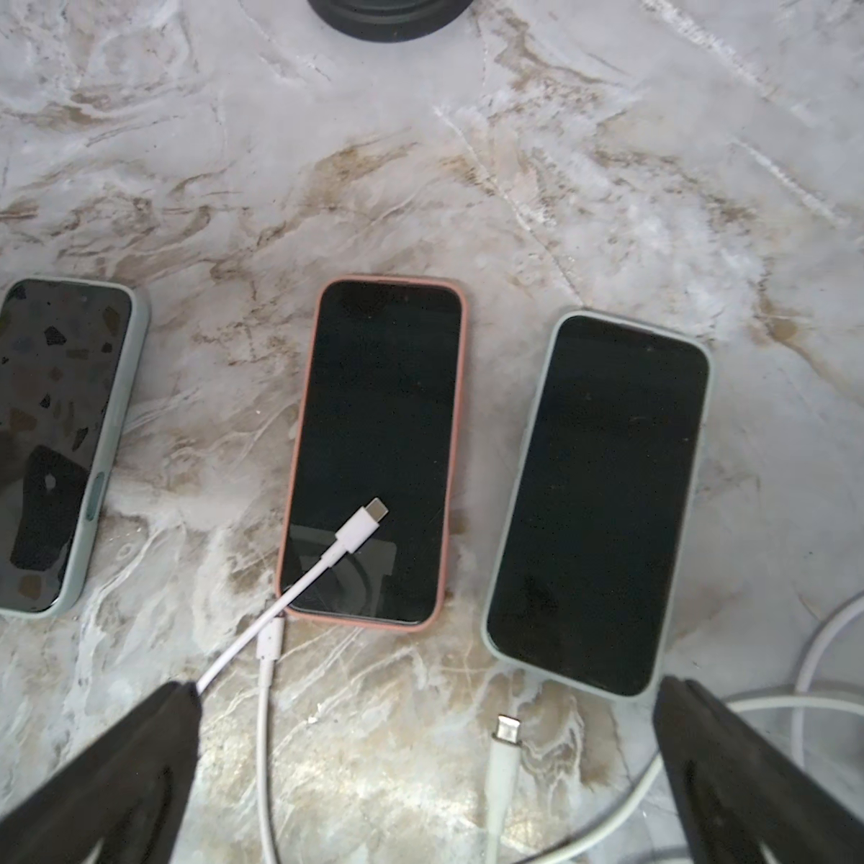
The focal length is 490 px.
To center on the pink-cased phone at (354, 277), the arm must translate left.
In the wrist camera image, pointing straight at the pink-cased phone at (354, 277) requires the gripper to move up.
Along where the gripper points, the separation between its tips and the pink-cased phone at (354, 277) is 17.9 centimeters.
